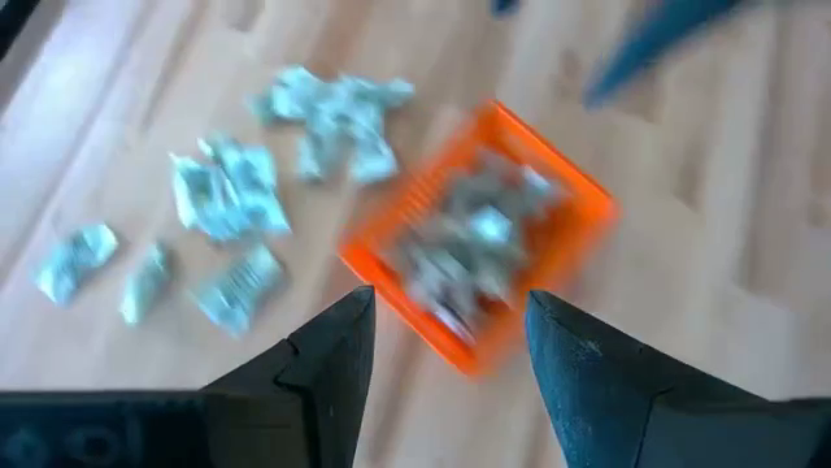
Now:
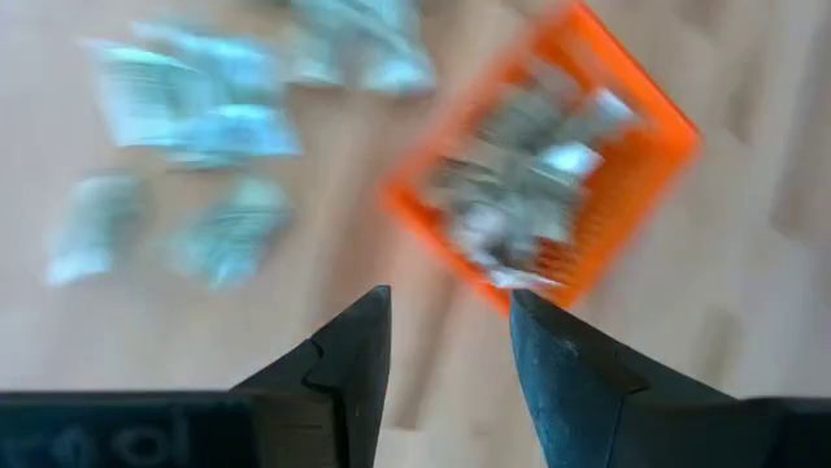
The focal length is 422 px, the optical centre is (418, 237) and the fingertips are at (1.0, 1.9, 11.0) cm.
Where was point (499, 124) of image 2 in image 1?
[446, 198]
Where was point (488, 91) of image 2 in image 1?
[436, 174]
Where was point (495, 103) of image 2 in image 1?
[442, 182]
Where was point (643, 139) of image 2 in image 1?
[566, 206]
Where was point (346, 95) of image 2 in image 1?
[334, 187]
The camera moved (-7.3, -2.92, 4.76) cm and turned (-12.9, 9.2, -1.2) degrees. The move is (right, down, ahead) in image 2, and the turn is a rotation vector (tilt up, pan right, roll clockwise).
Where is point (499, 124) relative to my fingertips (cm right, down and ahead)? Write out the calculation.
In image 1: (446, 198)
Lens distortion: small
Corrected for the turn = (446, 198) rotated by (12.9, -9.2, 1.2) degrees = (379, 98)
Shift in x = 379 − 499 = -120 px
Pixels from centre = 379 − 418 = -39 px
Depth = (focal length × move right − pixels from centre × move ahead) / shift = (422 × (-7.3) − (-39) × 4.76) / (-120) = (-3080.6 − (-185.64)) / (-120) = -2894.96 / (-120) = 24.1 cm
Right of the camera = (x − centre x) × depth / focal length = (499 − 418) × 24.1 / 422 = 4.6 cm
Down from the camera = (y − centre y) × depth / focal length = (124 − 237) × 24.1 / 422 = -6.5 cm
Offset = (right, down, depth) − fingertips = (4.6, -6.5, 24.1) − (1.0, 1.9, 11.0) = (3.6, -8.4, 13.1) cm
Between the fingers? no
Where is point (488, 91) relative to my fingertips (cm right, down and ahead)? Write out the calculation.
In image 1: (436, 174)
Lens distortion: small
Corrected for the turn = (436, 174) rotated by (12.9, -9.2, 1.2) degrees = (369, 70)
Shift in x = 369 − 488 = -119 px
Pixels from centre = 369 − 418 = -49 px
Depth = (focal length × move right − pixels from centre × move ahead) / shift = (422 × (-7.3) − (-49) × 4.76) / (-119) = (-3080.6 − (-233.24)) / (-119) = -2847.36 / (-119) = 23.9 cm
Right of the camera = (x − centre x) × depth / focal length = (488 − 418) × 23.9 / 422 = 4.0 cm
Down from the camera = (y − centre y) × depth / focal length = (91 − 237) × 23.9 / 422 = -8.3 cm
Offset = (right, down, depth) − fingertips = (4.0, -8.3, 23.9) − (1.0, 1.9, 11.0) = (3.0, -10.2, 12.9) cm
Between the fingers? no
